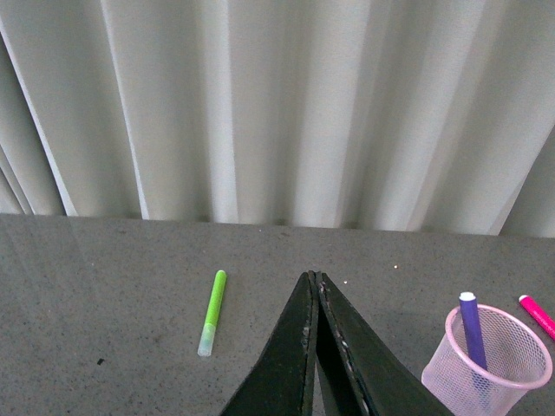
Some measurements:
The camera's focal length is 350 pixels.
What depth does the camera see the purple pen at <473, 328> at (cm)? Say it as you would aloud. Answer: thirty-four centimetres
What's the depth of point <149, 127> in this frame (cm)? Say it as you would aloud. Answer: fifty-three centimetres
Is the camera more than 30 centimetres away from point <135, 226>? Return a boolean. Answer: true
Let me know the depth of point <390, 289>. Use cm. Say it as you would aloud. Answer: fifty-one centimetres
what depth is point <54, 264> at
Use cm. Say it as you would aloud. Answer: fifty-two centimetres
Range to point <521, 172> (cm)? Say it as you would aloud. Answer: fifty-six centimetres
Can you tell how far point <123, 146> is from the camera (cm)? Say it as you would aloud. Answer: fifty-eight centimetres
